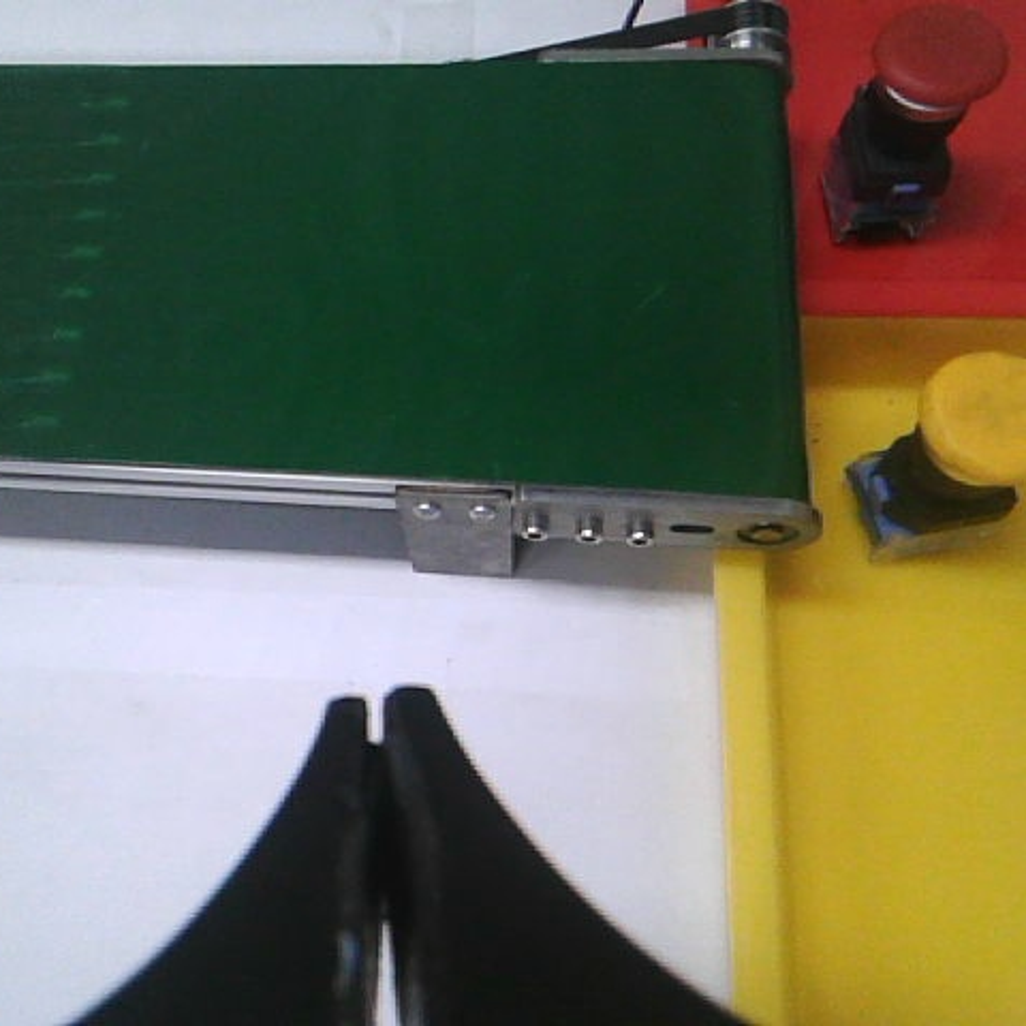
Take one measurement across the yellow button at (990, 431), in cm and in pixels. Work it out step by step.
Actual size ≈ 3.6 cm
Endpoints: (990, 353), (990, 484)
Apparent size = 484 − 353 = 131 px
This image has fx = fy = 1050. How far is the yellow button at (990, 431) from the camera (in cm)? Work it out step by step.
Depth = focal length × actual size ÷ apparent size = 1050 × 3.6 ÷ 131 = 28.9 cm
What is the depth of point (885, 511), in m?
0.320
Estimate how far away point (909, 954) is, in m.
0.300
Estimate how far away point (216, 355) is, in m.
0.320
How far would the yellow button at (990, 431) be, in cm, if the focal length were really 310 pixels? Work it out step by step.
Depth = focal length × actual size ÷ apparent size = 310 × 3.6 ÷ 131 = 8.5 cm
